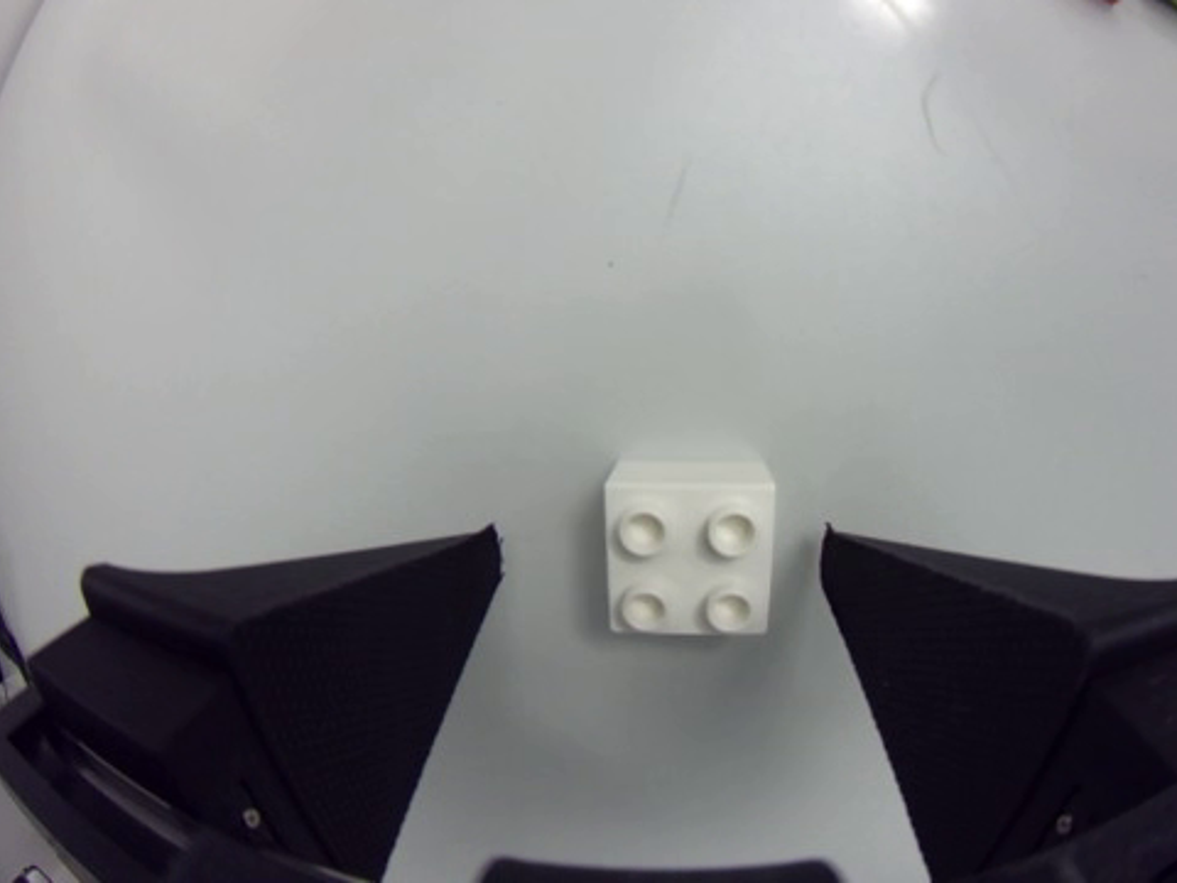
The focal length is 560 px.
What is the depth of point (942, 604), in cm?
6.7
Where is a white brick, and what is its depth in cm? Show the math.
Position in the image: (687, 545)
Endpoints: (606, 546), (773, 546)
Span in pixels = 773 - 606 = 167 px
Physical span: about 3.2 cm
Depth = focal length * physical span / span in pixels = 560 * 3.2 / 167 = 10.7 cm
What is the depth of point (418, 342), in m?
0.119
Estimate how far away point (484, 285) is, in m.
0.116
